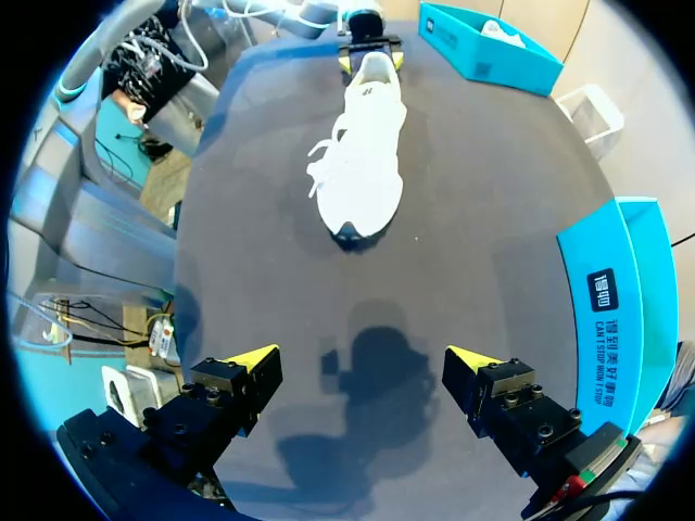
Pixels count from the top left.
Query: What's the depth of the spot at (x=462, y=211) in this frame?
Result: Roughly 28.9 centimeters.
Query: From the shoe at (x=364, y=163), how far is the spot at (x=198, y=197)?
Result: Roughly 31.9 centimeters.
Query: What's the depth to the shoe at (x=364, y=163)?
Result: Roughly 25.0 centimeters.
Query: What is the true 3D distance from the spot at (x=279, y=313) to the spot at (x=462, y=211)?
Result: Roughly 27.9 centimeters.
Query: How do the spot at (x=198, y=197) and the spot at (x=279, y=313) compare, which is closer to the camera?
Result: The spot at (x=279, y=313).
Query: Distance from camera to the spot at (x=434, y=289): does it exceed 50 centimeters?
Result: No.
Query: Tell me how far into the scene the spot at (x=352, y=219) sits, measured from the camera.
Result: Roughly 25.2 centimeters.
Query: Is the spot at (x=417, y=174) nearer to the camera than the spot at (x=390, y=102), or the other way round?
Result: The spot at (x=390, y=102).
